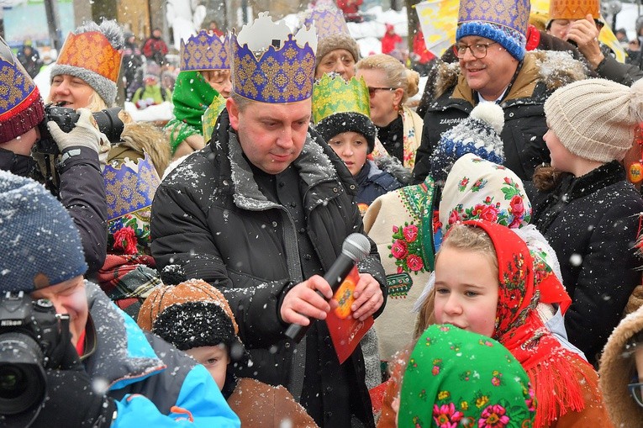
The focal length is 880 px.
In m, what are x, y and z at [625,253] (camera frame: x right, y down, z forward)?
(1.35, 0.17, 3.88)

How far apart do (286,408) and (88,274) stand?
1217 millimetres

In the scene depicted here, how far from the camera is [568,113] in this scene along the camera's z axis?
4.25 m

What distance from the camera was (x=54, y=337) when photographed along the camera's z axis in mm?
1964

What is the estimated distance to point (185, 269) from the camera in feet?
10.5

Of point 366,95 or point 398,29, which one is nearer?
point 366,95

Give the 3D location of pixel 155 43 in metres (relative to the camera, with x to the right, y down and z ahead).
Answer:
(-3.88, -3.98, 20.44)

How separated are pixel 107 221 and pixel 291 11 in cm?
2211

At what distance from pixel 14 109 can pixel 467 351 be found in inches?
83.9

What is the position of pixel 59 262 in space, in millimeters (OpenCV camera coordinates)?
(-615, 114, 2057)

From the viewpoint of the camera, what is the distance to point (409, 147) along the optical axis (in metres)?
6.79

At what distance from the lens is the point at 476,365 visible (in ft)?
8.50

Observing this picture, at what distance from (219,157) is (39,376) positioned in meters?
1.68

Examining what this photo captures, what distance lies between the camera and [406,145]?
679cm

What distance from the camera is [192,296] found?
2.98 metres

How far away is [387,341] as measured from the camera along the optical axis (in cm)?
441

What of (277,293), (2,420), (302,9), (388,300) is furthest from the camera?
(302,9)

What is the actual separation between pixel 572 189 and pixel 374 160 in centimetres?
197

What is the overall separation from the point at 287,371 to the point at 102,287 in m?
1.04

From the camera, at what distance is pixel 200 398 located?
7.57ft

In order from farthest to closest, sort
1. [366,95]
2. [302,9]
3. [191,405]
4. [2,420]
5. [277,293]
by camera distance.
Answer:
[302,9]
[366,95]
[277,293]
[191,405]
[2,420]

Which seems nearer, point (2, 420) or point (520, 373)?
point (2, 420)

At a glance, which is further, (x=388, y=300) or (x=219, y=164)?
(x=388, y=300)
